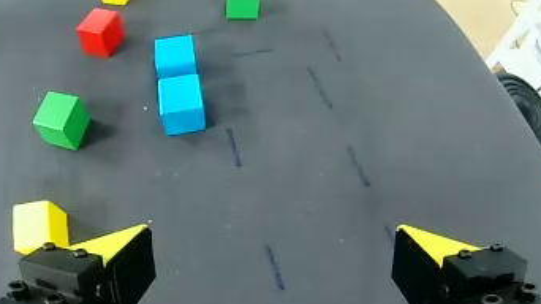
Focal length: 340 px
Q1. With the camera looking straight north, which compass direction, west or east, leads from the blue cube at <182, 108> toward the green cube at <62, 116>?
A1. west

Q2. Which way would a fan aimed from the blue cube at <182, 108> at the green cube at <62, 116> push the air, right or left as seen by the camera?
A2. left

